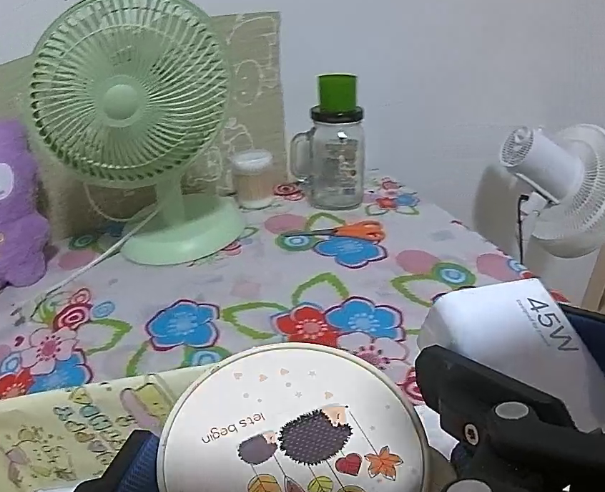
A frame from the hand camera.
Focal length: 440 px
> Please determine whether the point at (338,398) is closer to the camera than the fabric box near (28,436).
Yes.
> Please determine whether the point at (228,387) is closer to the camera than the point at (219,48).
Yes.
> Please determine whether the round tin near (292,465) is closer to the camera than the point at (127,388).
Yes.
> Please determine whether the point at (578,332) is closer to the camera than the point at (286,285).
Yes.
> Give the 3D distance separating the round tin near (292,465) and the fabric box near (28,436). In cm, please. Tell me briefly.
Roughly 21 cm in a straight line.
